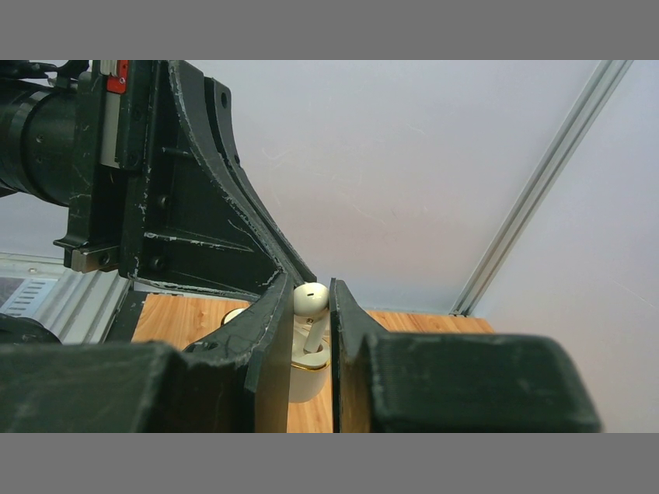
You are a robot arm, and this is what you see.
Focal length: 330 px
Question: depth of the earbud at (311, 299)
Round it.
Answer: roughly 14 cm

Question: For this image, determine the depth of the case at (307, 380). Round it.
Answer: roughly 16 cm

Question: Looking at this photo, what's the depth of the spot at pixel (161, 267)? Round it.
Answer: roughly 16 cm

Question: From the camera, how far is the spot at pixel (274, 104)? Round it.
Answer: roughly 50 cm

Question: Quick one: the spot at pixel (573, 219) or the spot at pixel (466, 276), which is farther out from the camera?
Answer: the spot at pixel (466, 276)

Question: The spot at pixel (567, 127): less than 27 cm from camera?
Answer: no

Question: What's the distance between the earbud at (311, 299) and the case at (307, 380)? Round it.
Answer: roughly 5 cm

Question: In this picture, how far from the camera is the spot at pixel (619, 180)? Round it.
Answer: roughly 54 cm

